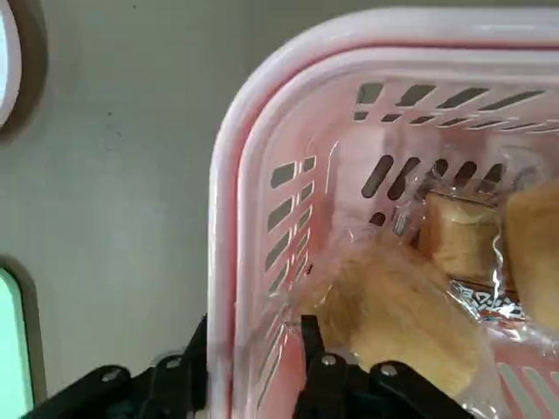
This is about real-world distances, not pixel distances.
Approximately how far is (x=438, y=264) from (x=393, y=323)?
6.5 cm

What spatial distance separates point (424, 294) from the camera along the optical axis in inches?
6.52

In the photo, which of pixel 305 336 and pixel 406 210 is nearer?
pixel 305 336

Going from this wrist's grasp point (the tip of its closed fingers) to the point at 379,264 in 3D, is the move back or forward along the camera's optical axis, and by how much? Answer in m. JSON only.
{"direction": "forward", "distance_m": 0.020}

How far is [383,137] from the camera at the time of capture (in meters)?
0.234

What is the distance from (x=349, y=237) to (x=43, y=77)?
0.277 meters

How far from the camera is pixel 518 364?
0.769 feet

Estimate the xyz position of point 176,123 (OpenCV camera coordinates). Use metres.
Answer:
(-0.080, -0.068, 0.260)

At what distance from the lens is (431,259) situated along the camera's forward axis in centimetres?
20.3

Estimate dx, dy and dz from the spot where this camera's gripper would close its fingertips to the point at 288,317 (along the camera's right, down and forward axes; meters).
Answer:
(0.013, 0.000, 0.019)

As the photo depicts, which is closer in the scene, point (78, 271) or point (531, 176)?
point (531, 176)

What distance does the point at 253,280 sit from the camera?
0.112 metres

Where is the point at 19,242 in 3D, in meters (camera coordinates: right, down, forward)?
(-0.242, 0.029, 0.312)

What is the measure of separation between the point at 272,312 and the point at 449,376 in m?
0.082

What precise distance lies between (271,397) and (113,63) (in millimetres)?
259

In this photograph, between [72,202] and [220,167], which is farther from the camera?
[72,202]

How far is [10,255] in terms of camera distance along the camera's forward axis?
317mm

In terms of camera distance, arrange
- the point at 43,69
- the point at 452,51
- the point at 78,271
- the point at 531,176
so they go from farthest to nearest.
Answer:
the point at 78,271 > the point at 43,69 > the point at 531,176 > the point at 452,51

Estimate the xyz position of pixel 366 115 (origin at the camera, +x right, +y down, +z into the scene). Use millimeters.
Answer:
(52, -58, 206)

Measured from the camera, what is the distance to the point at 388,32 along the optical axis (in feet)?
0.274

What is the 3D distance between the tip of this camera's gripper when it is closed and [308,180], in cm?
10.6

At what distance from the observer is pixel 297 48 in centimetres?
8.7

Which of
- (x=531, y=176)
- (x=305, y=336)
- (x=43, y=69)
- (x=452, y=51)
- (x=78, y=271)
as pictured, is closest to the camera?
(x=452, y=51)

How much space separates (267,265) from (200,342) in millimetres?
37

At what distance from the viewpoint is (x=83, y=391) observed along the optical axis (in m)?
0.095

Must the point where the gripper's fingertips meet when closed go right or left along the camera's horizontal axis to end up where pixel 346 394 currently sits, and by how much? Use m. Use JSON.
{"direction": "right", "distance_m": 0.026}

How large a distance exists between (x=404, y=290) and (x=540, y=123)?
0.116m
